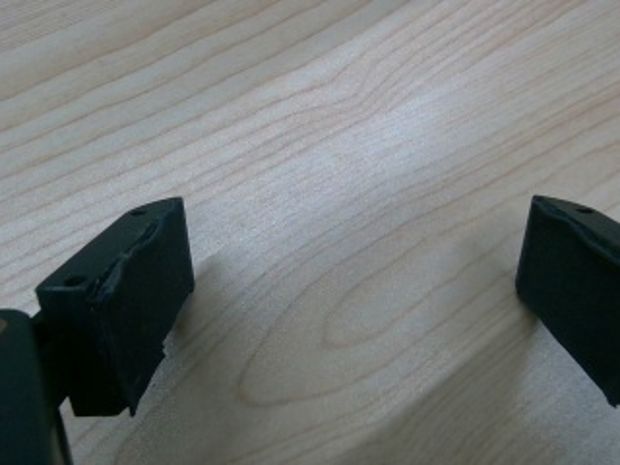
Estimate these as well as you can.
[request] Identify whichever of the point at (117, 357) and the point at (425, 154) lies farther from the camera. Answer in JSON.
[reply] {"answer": "point at (425, 154)"}
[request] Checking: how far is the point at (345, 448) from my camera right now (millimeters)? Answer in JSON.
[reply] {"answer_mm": 87}
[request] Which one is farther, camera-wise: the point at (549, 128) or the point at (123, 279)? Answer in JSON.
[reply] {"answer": "point at (549, 128)"}
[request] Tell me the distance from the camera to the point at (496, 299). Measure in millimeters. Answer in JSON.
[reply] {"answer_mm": 100}
